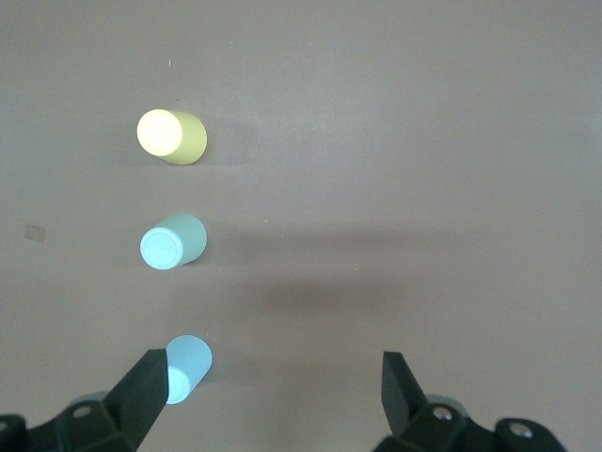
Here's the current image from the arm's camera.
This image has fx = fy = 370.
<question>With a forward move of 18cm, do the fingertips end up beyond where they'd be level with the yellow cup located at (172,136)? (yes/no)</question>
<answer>No.</answer>
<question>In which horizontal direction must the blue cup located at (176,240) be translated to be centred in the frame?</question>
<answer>Right.</answer>
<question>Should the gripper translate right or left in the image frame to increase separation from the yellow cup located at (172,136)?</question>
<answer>Right.</answer>
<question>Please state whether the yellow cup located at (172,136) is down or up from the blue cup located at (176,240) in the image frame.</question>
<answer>Up.</answer>
